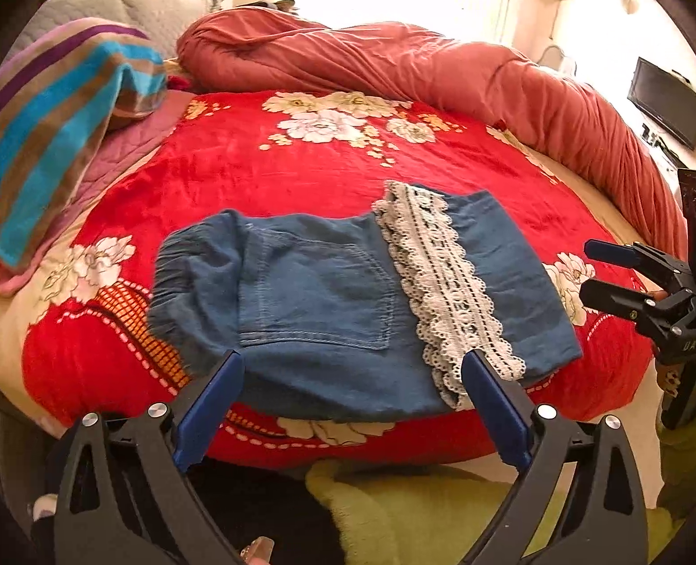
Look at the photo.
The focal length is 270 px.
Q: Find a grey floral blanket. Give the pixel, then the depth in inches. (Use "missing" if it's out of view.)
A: missing
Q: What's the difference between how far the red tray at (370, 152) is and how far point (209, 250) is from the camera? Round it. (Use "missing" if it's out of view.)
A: missing
